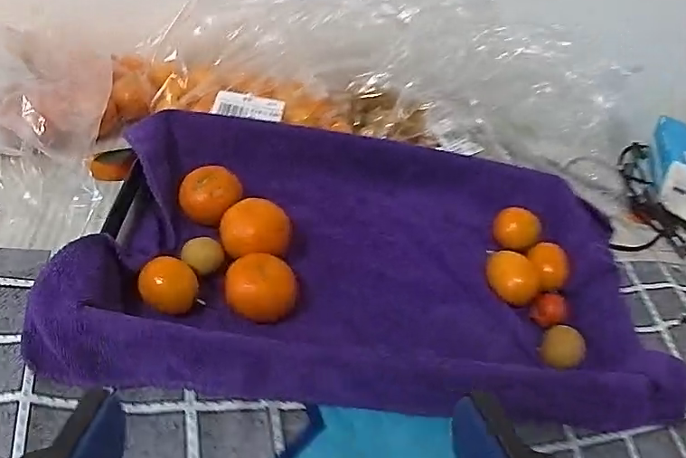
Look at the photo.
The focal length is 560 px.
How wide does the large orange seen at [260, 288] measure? 4.0 cm
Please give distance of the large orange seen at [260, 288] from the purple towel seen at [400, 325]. 8.7 cm
